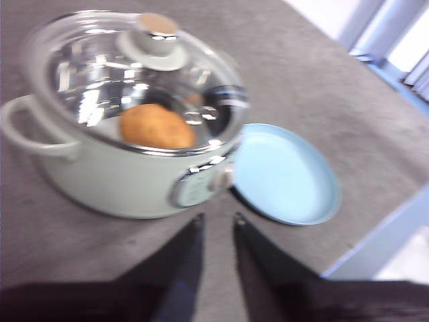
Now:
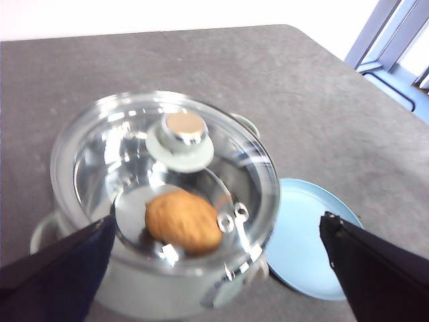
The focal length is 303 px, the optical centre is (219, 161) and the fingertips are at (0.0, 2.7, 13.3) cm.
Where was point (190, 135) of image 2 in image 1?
[162, 34]
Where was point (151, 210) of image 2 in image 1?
[124, 118]
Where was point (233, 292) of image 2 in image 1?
[199, 195]
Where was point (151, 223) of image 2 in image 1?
[123, 129]
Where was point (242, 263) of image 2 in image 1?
[209, 161]
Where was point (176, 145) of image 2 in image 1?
[149, 43]
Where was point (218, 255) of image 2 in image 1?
[185, 149]
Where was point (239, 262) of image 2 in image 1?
[206, 159]
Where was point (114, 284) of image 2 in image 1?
[82, 167]
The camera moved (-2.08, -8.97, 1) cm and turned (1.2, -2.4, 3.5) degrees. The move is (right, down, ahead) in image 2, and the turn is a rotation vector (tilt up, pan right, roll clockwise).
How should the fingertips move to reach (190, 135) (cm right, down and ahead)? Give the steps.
In image 1: (162, 34)
Lens distortion: small
Corrected for the turn = (162, 34) rotated by (-1.2, 2.4, -3.5) degrees = (168, 46)
Parallax in y = 46 - 135 = -89 px
Pixels from centre = 46 - 161 = -115 px
Depth = (focal length * move down - pixels from centre * move ahead) / parallax = (303 * (-8.97) - (-115) * 1) / (-89) = (-2717.91 - (-115)) / (-89) = -2602.91 / (-89) = 29.2 cm
Right of the camera = (x - centre x) * depth / focal length = (190 - 219) * 29.2 / 303 = -2.8 cm
Down from the camera = (y - centre y) * depth / focal length = (135 - 161) * 29.2 / 303 = -2.5 cm
From the fingertips = (right, down, depth) - fingertips = (-2.8, -2.5, 29.2) - (0.0, 2.7, 13.3) = (-2.8, -5.2, 15.9) cm
Between the fingers? no
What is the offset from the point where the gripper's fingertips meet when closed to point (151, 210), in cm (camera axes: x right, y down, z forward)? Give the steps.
In image 1: (124, 118)
Lens distortion: small
Corrected for the turn = (124, 118) rotated by (-1.2, 2.4, -3.5) degrees = (136, 130)
Parallax in y = 130 - 210 = -80 px
Pixels from centre = 130 - 161 = -31 px
Depth = (focal length * move down - pixels from centre * move ahead) / parallax = (303 * (-8.97) - (-31) * 1) / (-80) = (-2717.91 - (-31)) / (-80) = -2686.91 / (-80) = 33.6 cm
Right of the camera = (x - centre x) * depth / focal length = (151 - 219) * 33.6 / 303 = -7.5 cm
Down from the camera = (y - centre y) * depth / focal length = (210 - 161) * 33.6 / 303 = 5.4 cm
From the fingertips = (right, down, depth) - fingertips = (-7.5, 5.4, 33.6) - (0.0, 2.7, 13.3) = (-7.5, 2.7, 20.3) cm
Between the fingers? no
